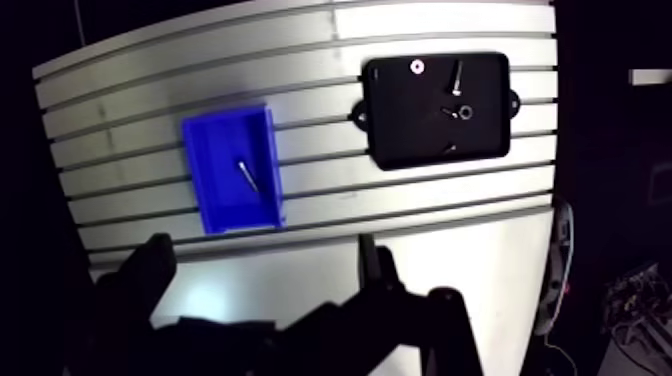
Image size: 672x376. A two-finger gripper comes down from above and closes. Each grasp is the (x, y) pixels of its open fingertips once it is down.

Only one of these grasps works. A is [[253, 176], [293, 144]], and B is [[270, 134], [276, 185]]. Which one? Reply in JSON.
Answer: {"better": "A", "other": "too_narrow"}

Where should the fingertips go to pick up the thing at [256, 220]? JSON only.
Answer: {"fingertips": [[189, 185], [221, 185]]}

